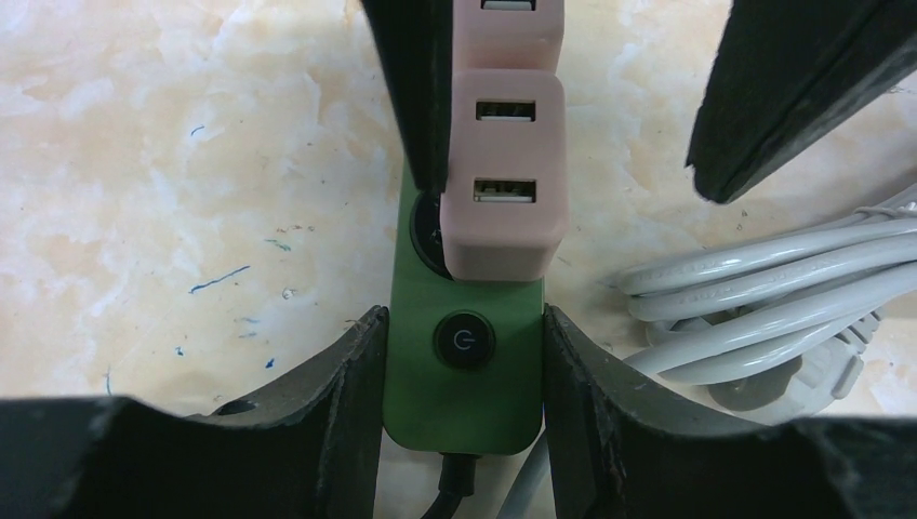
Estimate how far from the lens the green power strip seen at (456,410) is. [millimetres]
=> 128
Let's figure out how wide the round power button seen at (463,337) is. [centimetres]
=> 1.7
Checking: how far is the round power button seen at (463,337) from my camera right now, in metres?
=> 0.131
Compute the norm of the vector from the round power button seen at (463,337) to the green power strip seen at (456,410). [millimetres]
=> 20
